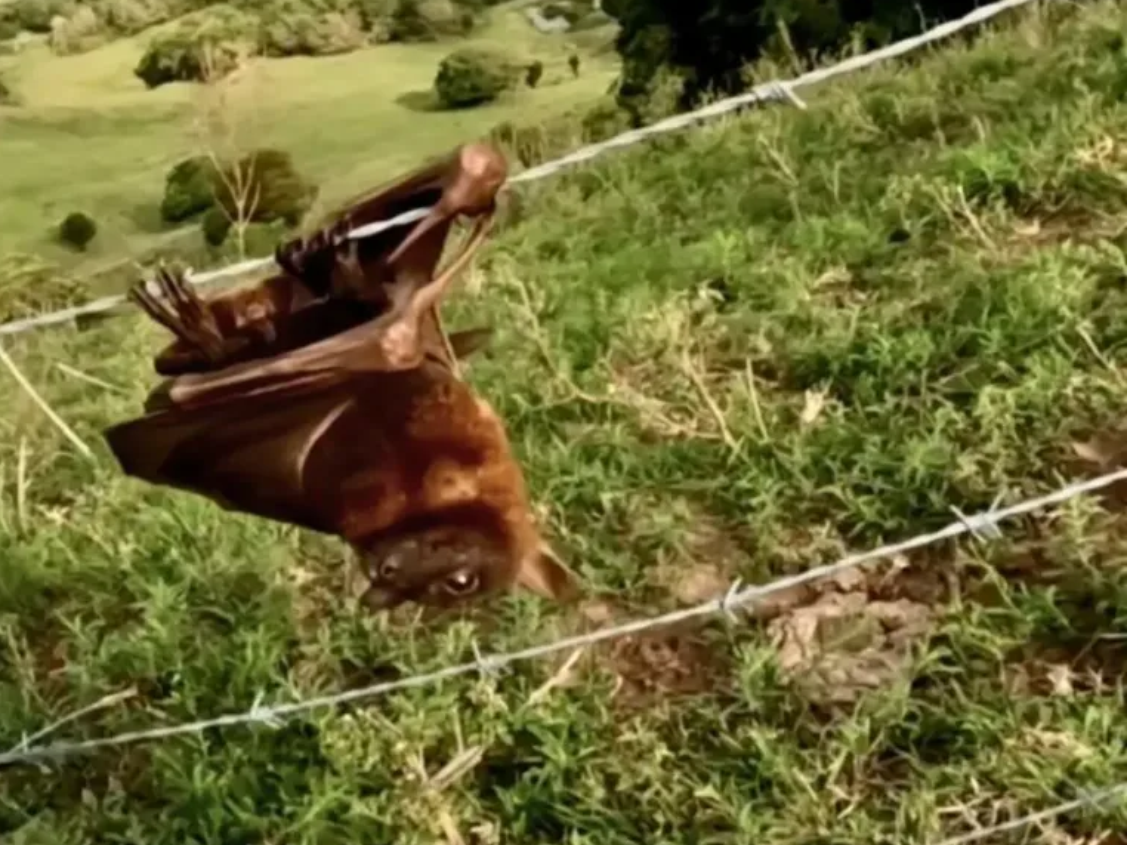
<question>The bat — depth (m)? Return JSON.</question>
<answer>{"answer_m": 1.63}</answer>
